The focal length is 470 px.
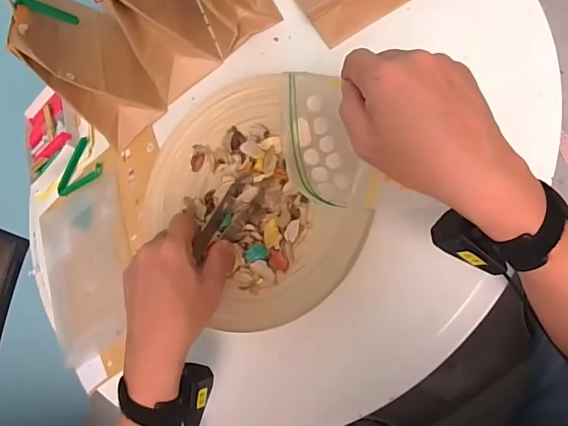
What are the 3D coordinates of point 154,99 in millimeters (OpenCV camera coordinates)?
(-199, -160, 661)

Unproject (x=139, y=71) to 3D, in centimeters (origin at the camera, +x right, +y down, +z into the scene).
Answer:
(-22.5, -19.8, 64.8)

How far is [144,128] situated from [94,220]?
0.159m

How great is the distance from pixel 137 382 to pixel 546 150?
1.526 feet

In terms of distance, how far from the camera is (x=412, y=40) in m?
0.526

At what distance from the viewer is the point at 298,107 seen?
0.414 m

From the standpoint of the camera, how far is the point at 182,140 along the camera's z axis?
58.3 cm

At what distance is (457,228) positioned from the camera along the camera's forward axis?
324 millimetres

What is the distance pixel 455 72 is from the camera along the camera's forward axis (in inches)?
11.05

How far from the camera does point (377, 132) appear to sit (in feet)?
0.947

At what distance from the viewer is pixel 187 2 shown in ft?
2.143

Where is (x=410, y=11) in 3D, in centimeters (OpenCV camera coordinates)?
(15.4, -25.9, 53.9)

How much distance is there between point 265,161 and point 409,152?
265 mm

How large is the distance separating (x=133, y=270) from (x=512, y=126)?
414 mm

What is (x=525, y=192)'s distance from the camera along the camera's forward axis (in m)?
0.275

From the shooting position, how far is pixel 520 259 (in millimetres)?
295

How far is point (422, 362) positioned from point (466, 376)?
0.652 metres
